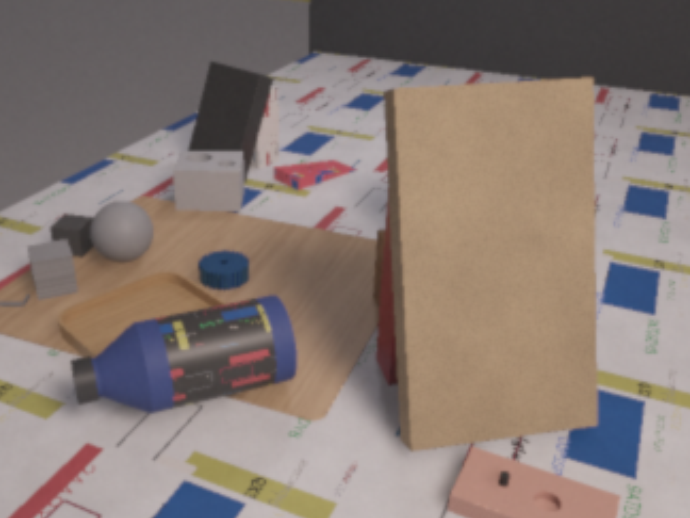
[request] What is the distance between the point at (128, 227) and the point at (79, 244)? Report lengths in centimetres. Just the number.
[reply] 6.5
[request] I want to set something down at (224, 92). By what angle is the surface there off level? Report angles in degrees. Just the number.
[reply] 67
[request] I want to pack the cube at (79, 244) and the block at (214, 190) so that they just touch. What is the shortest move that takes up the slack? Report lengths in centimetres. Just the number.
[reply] 10.2
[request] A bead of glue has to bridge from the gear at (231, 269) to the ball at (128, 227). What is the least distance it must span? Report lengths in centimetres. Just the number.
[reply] 5.2
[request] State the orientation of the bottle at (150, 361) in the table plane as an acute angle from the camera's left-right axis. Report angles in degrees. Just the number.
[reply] 25
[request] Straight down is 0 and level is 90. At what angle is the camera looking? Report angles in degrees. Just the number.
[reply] 61
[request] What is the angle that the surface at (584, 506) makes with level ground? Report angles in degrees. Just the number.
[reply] 0
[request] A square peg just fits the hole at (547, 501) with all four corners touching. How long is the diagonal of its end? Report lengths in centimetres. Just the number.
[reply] 1.6
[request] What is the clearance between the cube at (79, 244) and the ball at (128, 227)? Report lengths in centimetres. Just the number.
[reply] 1.1
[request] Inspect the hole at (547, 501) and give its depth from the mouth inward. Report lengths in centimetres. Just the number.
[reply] 0.6
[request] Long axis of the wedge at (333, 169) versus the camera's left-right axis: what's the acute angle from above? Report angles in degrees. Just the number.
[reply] 44
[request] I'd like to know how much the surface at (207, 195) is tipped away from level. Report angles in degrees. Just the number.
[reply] 90
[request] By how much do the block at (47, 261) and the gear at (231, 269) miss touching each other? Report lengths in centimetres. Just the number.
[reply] 10.5
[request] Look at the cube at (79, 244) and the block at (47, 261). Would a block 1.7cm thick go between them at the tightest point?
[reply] Yes.
